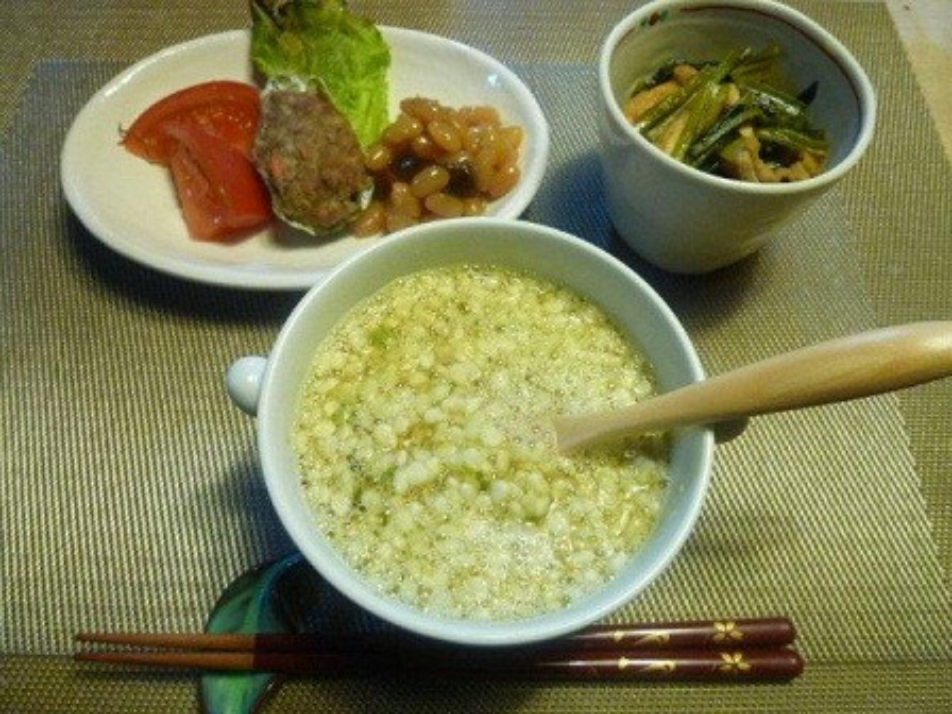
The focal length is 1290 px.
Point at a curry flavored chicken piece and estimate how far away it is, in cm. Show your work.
Pixel: (311, 160)
Endpoints: (281, 90), (338, 228)
Size in pixels = √((338 - 281)² + (228 - 90)²) = 149 px
True size ≈ 5.7 cm
Distance = focal length × true size / size in pixels = 1290 × 5.7 / 149 = 49.3 cm
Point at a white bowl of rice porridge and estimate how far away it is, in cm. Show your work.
Pixel: (474, 432)
Endpoints: (241, 360), (695, 513)
Size in pixels = √((695 - 241)² + (513 - 360)²) = 479 px
True size ≈ 14.5 cm
Distance = focal length × true size / size in pixels = 1290 × 14.5 / 479 = 39.1 cm
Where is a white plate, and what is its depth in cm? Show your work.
Pixel: (266, 253)
Endpoints: (66, 198), (538, 105)
Size in pixels = √((538 - 66)² + (198 - 105)²) = 481 px
True size ≈ 18.7 cm
Distance = focal length × true size / size in pixels = 1290 × 18.7 / 481 = 50.2 cm
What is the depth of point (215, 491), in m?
0.438
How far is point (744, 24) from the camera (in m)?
0.484
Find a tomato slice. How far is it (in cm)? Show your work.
Pixel: (200, 111)
Endpoints: (122, 139), (260, 100)
Size in pixels = √((260 - 122)² + (139 - 100)²) = 143 px
True size ≈ 5.8 cm
Distance = focal length × true size / size in pixels = 1290 × 5.8 / 143 = 52.3 cm
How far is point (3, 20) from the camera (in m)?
0.567
